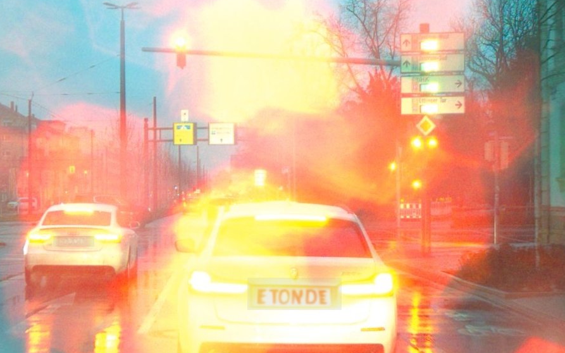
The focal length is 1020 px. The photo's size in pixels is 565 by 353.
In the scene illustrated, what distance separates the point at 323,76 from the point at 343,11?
182 cm

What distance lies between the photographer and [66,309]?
17.1 metres

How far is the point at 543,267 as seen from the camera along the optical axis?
18099 mm

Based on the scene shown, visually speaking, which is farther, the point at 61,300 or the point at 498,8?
the point at 498,8

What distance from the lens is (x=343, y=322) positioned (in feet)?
24.9

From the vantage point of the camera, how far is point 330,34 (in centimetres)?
2896

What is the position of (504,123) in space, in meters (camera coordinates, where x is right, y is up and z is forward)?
(6.17, 1.41, 28.56)

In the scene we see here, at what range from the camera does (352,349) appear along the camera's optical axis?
757 centimetres

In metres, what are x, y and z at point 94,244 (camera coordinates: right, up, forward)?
(-3.19, -1.10, 17.22)

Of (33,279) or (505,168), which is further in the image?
(505,168)

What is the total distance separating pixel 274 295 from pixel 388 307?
2.82 feet

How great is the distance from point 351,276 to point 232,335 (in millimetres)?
982

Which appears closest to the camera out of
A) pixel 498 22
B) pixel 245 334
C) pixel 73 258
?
pixel 245 334

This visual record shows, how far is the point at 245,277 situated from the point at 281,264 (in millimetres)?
286

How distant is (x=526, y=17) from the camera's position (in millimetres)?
28222

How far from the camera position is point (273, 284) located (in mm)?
7566

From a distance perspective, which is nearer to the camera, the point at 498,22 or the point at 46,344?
the point at 46,344

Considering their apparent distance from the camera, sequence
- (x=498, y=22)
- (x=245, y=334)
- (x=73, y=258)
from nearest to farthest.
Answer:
1. (x=245, y=334)
2. (x=73, y=258)
3. (x=498, y=22)

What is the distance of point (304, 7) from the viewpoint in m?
28.9

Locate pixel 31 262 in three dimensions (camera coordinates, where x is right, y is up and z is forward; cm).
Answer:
(-423, -138, 1710)

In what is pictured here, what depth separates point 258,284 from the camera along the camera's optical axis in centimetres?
758

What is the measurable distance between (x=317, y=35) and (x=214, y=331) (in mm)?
22078

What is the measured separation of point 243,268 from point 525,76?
2223cm
